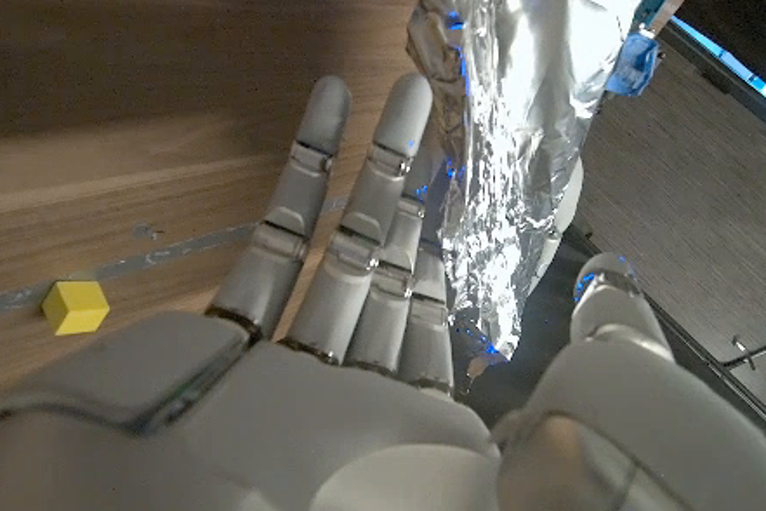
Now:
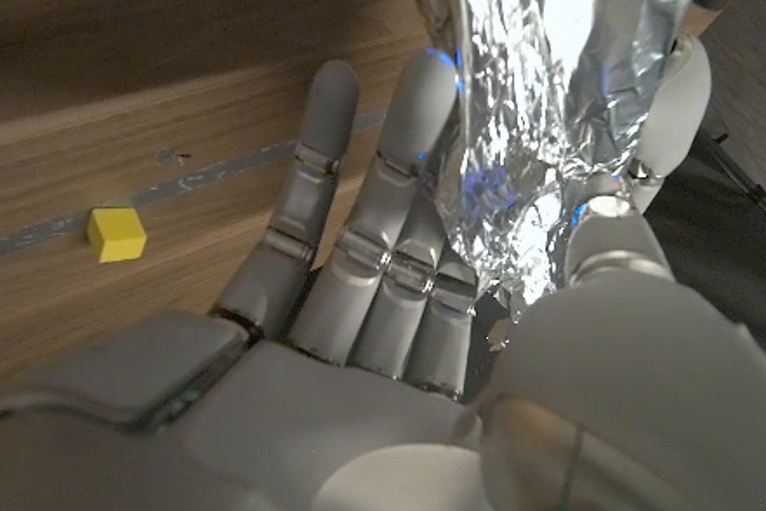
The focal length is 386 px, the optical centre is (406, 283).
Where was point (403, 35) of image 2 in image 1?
[354, 143]
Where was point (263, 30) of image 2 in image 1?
[248, 132]
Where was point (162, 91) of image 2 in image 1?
[155, 174]
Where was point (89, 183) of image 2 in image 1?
[62, 254]
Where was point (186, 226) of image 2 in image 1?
[141, 302]
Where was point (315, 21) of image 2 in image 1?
[289, 128]
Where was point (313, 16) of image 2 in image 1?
[288, 124]
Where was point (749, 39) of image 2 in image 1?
[594, 163]
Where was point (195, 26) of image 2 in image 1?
[196, 125]
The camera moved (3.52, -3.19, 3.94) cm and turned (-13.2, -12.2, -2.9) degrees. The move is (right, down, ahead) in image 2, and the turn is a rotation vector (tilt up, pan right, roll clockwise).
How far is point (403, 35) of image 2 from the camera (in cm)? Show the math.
Same point in image 1: (354, 143)
Lens distortion: small, but non-square pixels can throw off triangulation
Depth ~ 29.2 cm
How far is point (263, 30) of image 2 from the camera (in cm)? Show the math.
Same point in image 1: (248, 132)
Lens distortion: small, but non-square pixels can throw off triangulation
Depth ~ 22.8 cm
